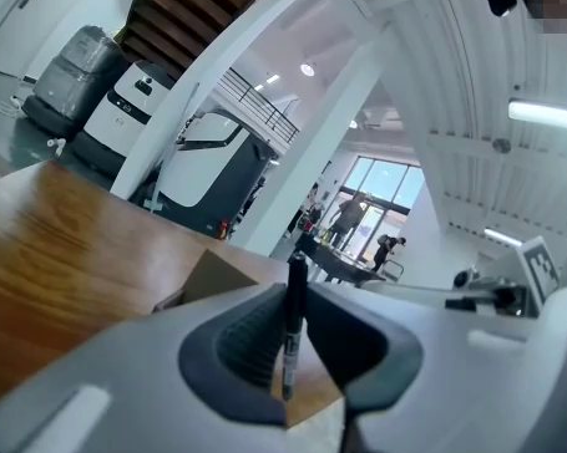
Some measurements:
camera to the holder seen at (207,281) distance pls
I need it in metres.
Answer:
0.222 metres
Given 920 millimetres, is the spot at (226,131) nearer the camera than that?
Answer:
no
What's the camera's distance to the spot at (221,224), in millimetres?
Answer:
1447 millimetres
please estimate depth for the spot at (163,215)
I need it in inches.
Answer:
49.2 inches
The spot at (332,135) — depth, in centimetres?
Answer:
115.7 centimetres
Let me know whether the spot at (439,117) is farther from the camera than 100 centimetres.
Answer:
yes
